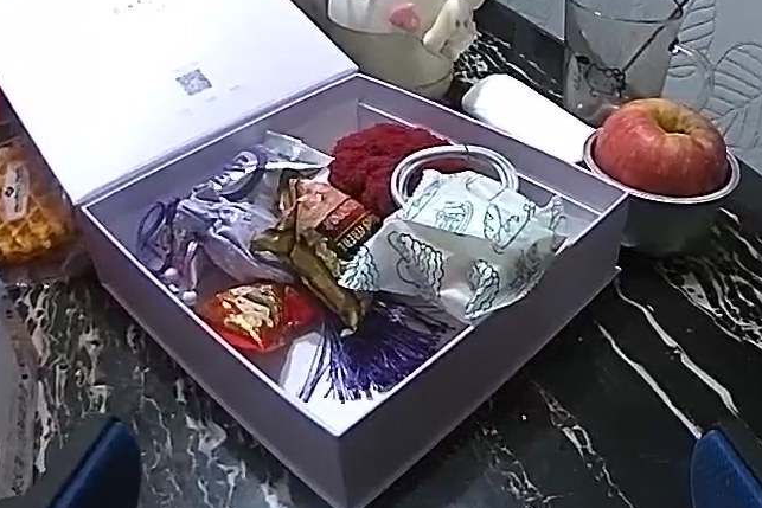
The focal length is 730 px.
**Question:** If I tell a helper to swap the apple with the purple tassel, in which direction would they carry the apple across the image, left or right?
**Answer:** left

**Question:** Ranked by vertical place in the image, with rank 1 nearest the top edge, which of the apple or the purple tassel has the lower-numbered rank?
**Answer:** the apple

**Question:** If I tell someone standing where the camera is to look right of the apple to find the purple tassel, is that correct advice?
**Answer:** no

